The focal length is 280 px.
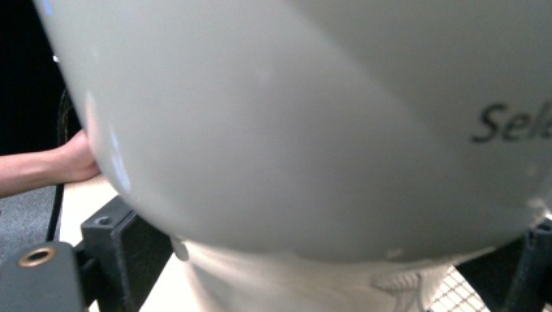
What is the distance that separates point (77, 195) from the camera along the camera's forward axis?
38.7 centimetres

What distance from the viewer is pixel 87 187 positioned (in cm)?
40.3

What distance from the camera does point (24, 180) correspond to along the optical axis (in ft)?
1.201

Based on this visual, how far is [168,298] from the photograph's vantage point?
26.6 cm

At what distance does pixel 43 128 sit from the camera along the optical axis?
41.4cm

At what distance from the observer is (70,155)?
38.5 cm

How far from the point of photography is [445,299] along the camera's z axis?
10.96 inches

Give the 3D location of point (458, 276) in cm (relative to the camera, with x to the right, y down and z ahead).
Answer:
(19.8, 13.1, 30.4)

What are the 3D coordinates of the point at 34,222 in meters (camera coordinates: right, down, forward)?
(-1.068, 0.298, 1.244)

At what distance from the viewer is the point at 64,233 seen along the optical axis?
1.072 ft

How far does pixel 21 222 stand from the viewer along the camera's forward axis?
123.8 centimetres

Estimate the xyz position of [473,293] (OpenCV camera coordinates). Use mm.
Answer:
(201, 140, 286)
